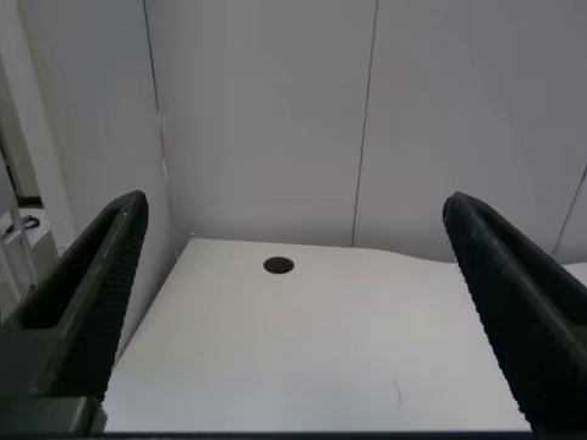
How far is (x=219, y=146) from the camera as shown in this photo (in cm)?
78.2

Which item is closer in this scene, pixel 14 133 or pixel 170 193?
pixel 170 193

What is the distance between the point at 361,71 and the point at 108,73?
16.64 inches

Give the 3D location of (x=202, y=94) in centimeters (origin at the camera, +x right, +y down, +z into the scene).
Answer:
(-17.3, -23.7, 73.5)

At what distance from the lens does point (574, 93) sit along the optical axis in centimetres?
70.3

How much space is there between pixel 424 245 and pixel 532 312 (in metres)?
0.81

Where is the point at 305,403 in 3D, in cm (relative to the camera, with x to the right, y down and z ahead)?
(1.4, 23.3, 50.1)

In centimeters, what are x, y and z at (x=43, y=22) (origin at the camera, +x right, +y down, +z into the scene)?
(-24.6, -19.5, 36.8)

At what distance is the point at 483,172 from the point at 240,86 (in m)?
0.49

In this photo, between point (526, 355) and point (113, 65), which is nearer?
point (526, 355)

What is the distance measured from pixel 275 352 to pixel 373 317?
0.18m

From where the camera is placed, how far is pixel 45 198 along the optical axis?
15.82 inches

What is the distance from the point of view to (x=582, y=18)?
657 mm

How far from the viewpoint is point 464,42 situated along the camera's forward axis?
679 mm

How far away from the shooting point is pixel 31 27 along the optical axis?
13.77 inches

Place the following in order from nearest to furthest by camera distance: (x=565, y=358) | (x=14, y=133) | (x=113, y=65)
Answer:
1. (x=565, y=358)
2. (x=113, y=65)
3. (x=14, y=133)

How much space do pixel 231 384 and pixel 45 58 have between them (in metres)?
0.44

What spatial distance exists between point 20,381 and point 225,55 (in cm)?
72.3

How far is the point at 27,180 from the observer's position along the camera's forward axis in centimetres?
171.9

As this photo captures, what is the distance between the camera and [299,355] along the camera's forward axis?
572 millimetres

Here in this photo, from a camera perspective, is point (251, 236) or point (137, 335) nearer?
point (137, 335)

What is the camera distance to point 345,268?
2.539ft

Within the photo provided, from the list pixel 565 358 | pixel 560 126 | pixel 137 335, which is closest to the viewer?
pixel 565 358
